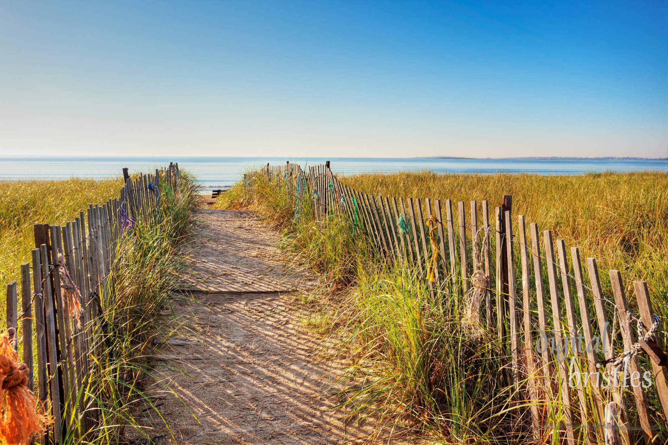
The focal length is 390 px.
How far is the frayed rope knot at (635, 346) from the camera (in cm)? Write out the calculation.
Edge pixels: (604, 360), (666, 360)
Real span ≈ 23.7 cm
Span in pixels = 666 - 604 = 62 px
Distance = focal length * real span / span in pixels = 390 * 23.7 / 62 = 149.1 cm
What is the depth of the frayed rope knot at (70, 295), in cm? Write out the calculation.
Edge pixels: (59, 253), (79, 327)
Real span ≈ 39.6 cm
Span in pixels = sqrt((79 - 59)^2 + (327 - 253)^2) = 77 px
Distance = focal length * real span / span in pixels = 390 * 39.6 / 77 = 200.6 cm
